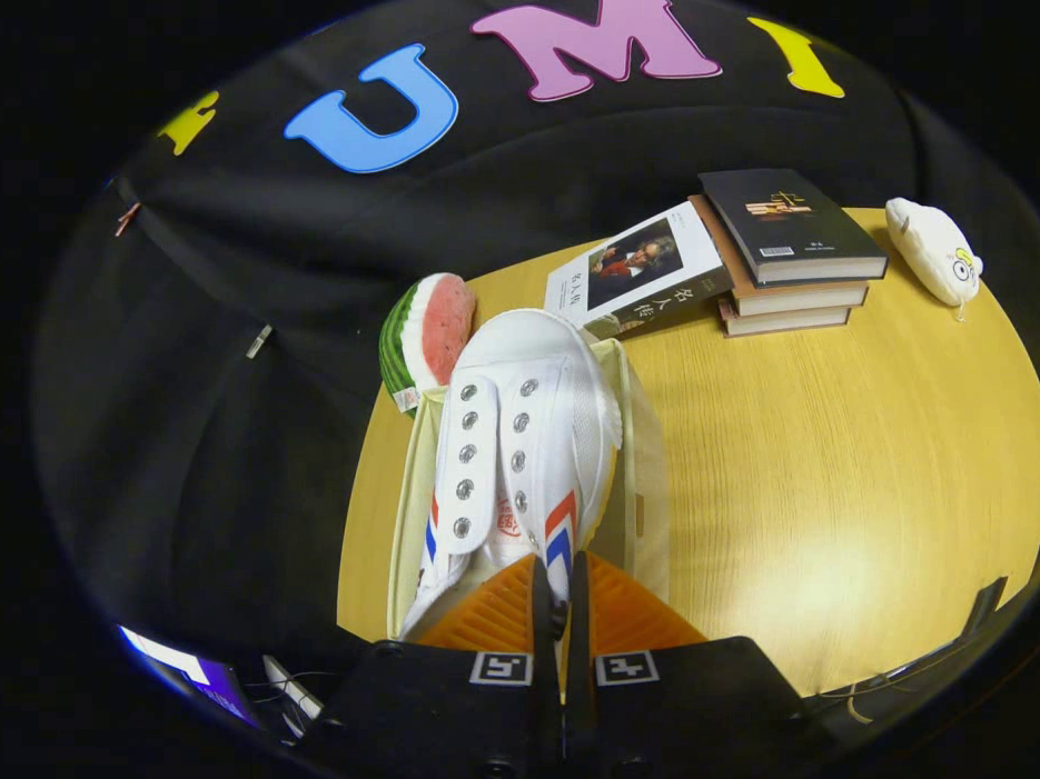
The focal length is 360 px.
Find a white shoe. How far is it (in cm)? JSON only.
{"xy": [533, 429], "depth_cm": 15.1}
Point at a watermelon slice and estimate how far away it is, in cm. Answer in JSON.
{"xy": [428, 320], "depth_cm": 49.5}
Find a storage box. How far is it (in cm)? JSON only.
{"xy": [631, 535], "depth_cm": 18.1}
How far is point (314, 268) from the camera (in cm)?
67.3
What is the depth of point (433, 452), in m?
0.30
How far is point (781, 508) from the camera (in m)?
0.31
